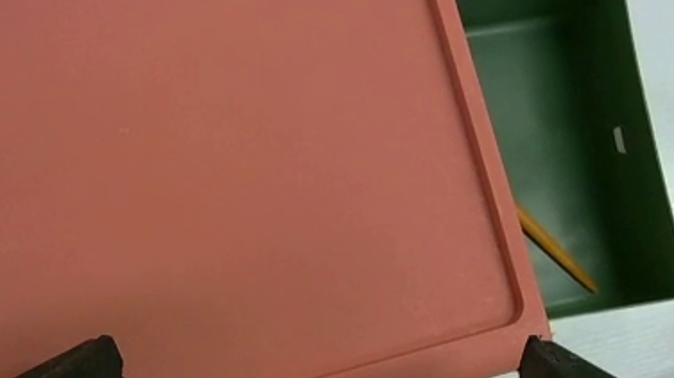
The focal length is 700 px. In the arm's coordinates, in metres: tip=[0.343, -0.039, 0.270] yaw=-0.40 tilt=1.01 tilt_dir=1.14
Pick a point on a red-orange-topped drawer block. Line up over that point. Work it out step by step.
Red-orange-topped drawer block: pixel (128, 106)
Spot straight below the gripper: (315, 358)
Error right in the image ≈ -0.054 m
Error up in the image ≈ 0.071 m
Image right, in the arm's axes = (cos(yaw), sin(yaw)) = (cos(-0.40), sin(-0.40)) = (0.921, -0.389)
Image up, in the arm's axes = (-sin(yaw), cos(yaw)) = (0.389, 0.921)
Move = error right × image right + error up × image up = -0.054 × (0.921, -0.389) + 0.071 × (0.389, 0.921) = (-0.022, 0.086) m
New position = tip + move = (0.343, -0.039) + (-0.022, 0.086) = (0.321, 0.047) m
Length of the move = √((-0.022)² + 0.086²) = 0.089 m
Lined up to begin with (within 0.02 m)? 0.089 ≥ 0.02, so no
